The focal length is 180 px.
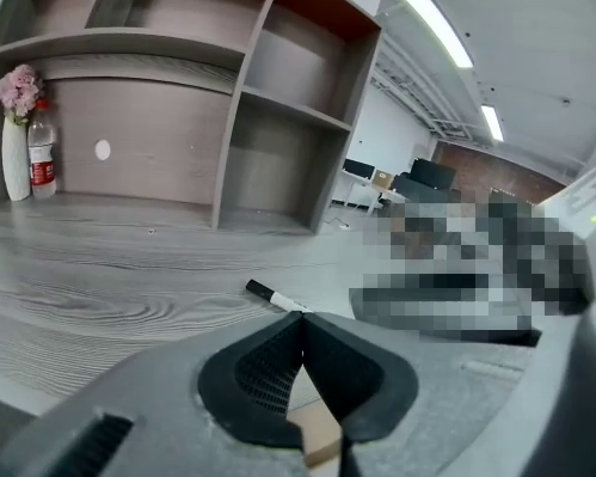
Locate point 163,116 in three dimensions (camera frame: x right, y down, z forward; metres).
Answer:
(-0.300, -0.263, 0.293)

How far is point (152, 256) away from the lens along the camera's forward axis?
234 millimetres

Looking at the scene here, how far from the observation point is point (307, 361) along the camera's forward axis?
0.332ft

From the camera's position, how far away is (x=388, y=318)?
93mm

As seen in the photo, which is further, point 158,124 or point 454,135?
point 454,135

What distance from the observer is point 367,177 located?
269.8 centimetres

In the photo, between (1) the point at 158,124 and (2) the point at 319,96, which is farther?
(2) the point at 319,96

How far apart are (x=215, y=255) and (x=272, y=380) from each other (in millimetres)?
247

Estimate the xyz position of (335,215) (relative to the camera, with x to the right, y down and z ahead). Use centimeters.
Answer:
(60.1, -36.6, 286.6)

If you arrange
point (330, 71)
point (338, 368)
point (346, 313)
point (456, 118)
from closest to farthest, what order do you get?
point (338, 368), point (346, 313), point (330, 71), point (456, 118)

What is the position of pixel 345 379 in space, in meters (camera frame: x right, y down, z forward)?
(0.021, 0.064, 0.069)

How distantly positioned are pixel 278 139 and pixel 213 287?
1.247 ft

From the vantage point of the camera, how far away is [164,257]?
24.2 cm

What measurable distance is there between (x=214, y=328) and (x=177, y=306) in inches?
2.08

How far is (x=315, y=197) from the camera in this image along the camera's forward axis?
476 millimetres

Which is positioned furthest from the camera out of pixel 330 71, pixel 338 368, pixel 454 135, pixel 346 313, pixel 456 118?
pixel 454 135

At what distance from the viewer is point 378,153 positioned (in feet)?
11.835

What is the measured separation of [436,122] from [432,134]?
1.700 ft

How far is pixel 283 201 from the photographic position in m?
0.523

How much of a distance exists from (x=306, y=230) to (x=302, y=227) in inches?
0.54

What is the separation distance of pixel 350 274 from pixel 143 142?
54.2 cm

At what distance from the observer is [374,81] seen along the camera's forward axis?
274.4 centimetres

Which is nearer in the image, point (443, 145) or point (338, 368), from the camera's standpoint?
point (338, 368)
